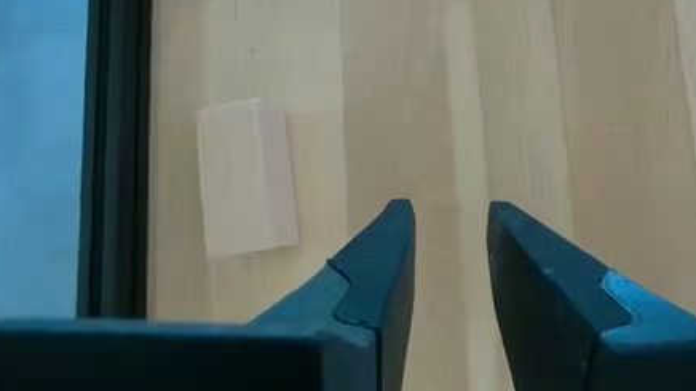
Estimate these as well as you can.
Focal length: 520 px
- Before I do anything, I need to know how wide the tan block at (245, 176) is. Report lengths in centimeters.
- 3.8 cm, roughly.
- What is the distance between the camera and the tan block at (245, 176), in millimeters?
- 199 mm, roughly.
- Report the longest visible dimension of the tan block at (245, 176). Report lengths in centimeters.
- 5.8 cm, roughly.
